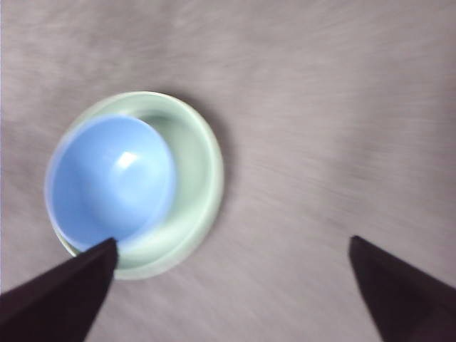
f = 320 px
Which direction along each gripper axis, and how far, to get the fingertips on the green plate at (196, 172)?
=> Left by 4.0cm, then down by 5.3cm, then forward by 21.3cm
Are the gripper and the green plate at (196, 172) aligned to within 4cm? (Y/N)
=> N
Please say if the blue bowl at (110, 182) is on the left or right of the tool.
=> Left
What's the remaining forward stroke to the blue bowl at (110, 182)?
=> 22.3cm
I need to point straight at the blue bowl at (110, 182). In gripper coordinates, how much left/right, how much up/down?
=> Left by 13.6cm, then down by 6.9cm
